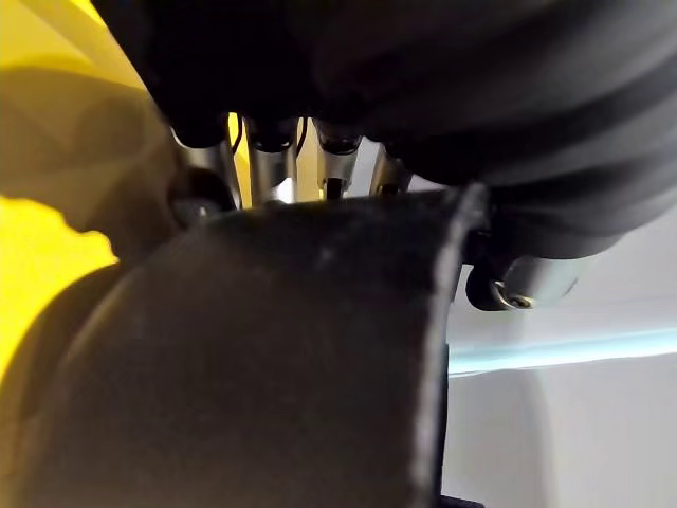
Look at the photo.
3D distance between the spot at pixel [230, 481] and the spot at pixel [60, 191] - 6.3 cm
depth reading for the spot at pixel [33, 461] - 4.5 cm
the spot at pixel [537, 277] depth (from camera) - 9.4 cm
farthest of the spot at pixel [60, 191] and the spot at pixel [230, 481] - the spot at pixel [60, 191]
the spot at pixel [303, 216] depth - 5.9 cm
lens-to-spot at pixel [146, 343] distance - 4.9 cm
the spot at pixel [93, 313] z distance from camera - 5.5 cm
